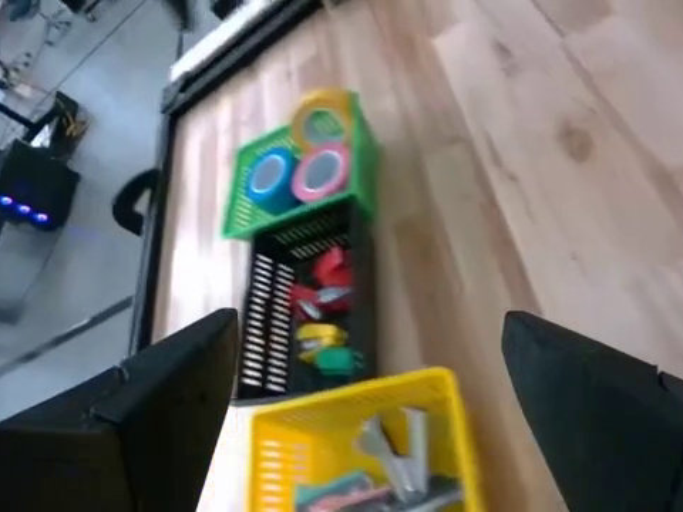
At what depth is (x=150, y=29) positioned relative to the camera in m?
3.751

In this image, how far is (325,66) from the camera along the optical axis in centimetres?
55.7

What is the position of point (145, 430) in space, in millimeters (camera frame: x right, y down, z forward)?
(-28, 25, 65)

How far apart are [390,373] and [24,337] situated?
304.1cm

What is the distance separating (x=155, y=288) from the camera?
56.9cm

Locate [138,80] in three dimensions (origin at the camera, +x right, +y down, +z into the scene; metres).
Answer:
(-1.520, -1.316, 3.410)

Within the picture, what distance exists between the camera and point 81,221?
291.6 centimetres

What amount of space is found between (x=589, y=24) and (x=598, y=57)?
3.7 cm

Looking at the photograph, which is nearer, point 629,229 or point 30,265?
point 629,229

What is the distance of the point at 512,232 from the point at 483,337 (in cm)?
7.9

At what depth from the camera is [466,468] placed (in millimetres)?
237

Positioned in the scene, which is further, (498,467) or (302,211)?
(302,211)

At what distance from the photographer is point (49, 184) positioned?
312.4 centimetres

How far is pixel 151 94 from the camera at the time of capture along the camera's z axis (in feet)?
10.277

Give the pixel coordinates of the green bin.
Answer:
(246,218)

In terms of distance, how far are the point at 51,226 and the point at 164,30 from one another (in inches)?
67.56

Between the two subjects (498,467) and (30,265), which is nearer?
(498,467)

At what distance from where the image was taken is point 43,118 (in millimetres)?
3702
